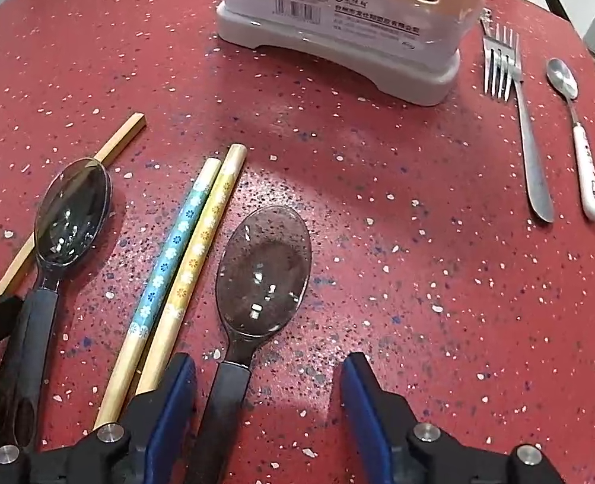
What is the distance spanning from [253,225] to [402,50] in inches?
4.91

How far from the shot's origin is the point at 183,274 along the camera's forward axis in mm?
130

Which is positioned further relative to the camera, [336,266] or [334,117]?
[334,117]

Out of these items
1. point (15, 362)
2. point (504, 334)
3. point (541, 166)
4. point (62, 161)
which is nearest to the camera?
point (15, 362)

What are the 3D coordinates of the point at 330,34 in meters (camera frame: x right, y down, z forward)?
(0.020, -0.115, 0.179)

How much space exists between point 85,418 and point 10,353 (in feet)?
0.131

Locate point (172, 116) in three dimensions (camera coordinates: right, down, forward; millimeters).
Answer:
(-64, -67, 176)

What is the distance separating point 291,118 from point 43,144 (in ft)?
0.459

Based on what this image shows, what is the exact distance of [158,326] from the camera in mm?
125

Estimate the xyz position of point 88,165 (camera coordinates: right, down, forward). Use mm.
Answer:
(-91, -36, 141)

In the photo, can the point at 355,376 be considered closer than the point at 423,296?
Yes

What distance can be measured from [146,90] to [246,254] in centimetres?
12.7

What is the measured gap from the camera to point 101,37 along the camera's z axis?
0.715 ft

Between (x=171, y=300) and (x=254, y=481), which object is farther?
(x=171, y=300)

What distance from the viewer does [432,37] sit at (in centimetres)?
15.6

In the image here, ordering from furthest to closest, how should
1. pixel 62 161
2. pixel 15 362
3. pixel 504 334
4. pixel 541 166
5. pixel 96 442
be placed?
pixel 541 166
pixel 62 161
pixel 504 334
pixel 15 362
pixel 96 442

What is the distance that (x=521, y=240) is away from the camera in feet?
0.515

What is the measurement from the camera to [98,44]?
0.213 metres

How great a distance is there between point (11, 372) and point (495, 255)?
8.28 inches

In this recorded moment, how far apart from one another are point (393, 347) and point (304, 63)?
167 mm

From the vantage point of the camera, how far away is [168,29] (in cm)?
22.0

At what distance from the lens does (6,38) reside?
0.770ft

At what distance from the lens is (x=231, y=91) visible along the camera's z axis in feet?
0.613
